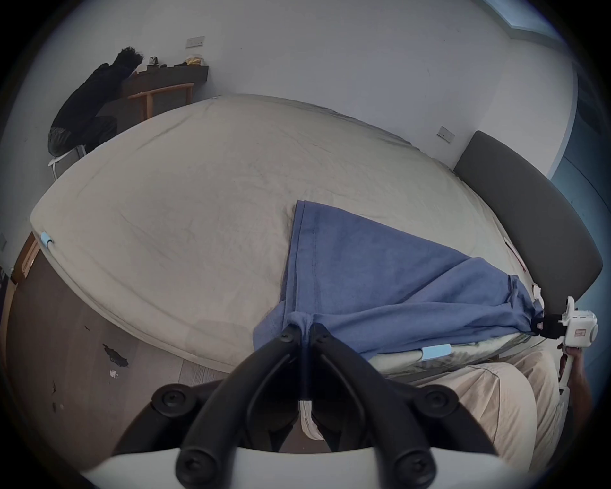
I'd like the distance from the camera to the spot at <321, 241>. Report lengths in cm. 20.2 cm
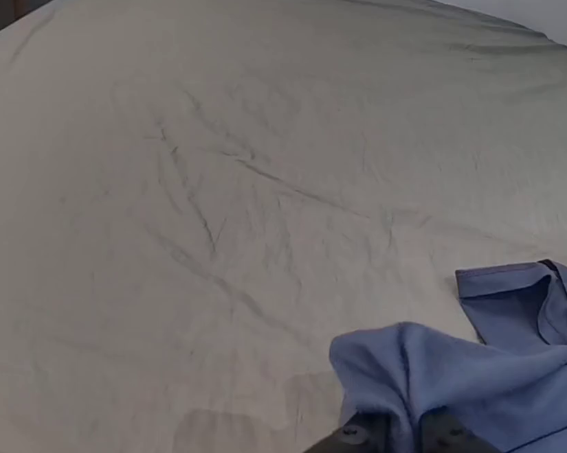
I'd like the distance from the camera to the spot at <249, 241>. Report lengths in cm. 28.8 cm
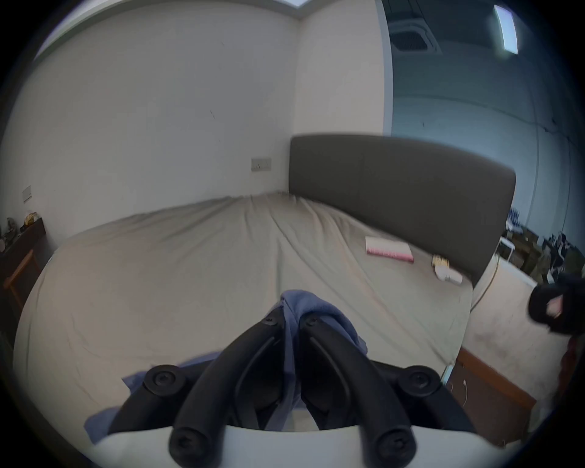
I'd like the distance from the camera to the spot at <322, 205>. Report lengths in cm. 114.7 cm
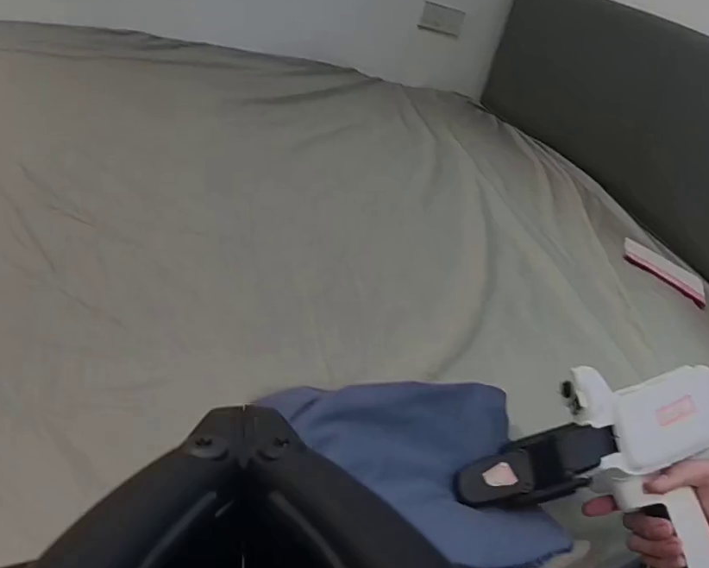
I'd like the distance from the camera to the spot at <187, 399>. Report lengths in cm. 38.4 cm
